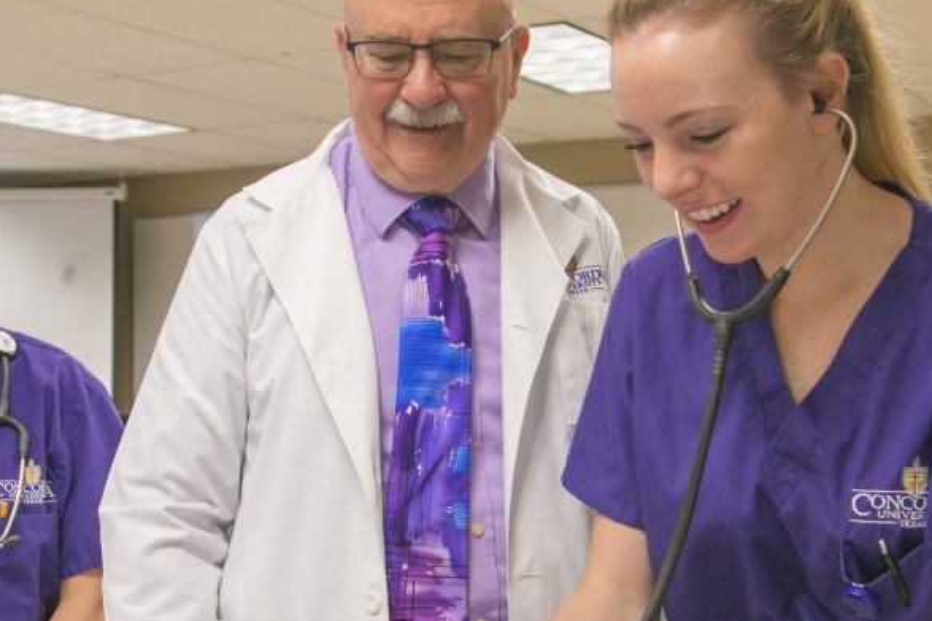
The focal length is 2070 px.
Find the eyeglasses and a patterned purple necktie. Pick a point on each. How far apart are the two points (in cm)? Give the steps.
Eyeglasses: pixel (439, 51), depth: about 188.2 cm
Patterned purple necktie: pixel (432, 458), depth: about 190.2 cm
Difference across the image: about 37.1 cm
Depth difference = 190.2 - 188.2 = 2.0 cm
Distance = sqrt(difference across the image^2 + depth difference^2) = sqrt(37.1^2 + 2.0^2) = 37.2 cm
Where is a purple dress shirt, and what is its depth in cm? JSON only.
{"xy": [488, 386], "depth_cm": 195.0}
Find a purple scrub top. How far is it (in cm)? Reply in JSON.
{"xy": [872, 455], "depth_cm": 155.5}
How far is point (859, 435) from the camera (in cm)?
156.8
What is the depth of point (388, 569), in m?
1.90
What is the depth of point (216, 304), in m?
1.96
